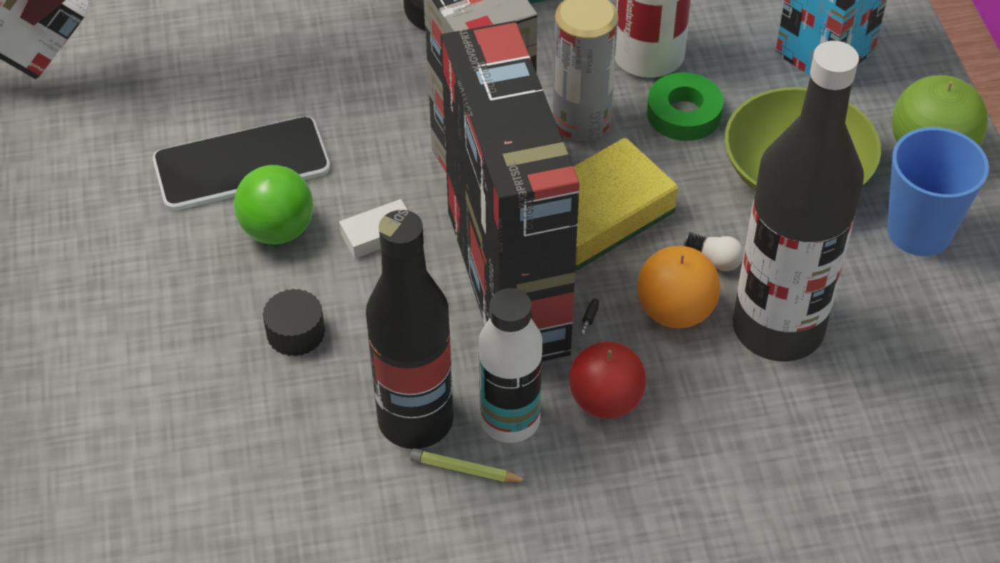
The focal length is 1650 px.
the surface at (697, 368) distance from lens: 1.33 metres.
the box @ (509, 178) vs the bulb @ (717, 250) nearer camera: The box.
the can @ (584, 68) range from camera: 1.41 metres.
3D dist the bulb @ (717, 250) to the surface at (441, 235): 0.24 metres.
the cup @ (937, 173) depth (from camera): 1.40 metres.
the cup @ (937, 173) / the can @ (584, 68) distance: 0.31 metres.
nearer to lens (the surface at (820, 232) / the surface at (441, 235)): The surface at (820, 232).
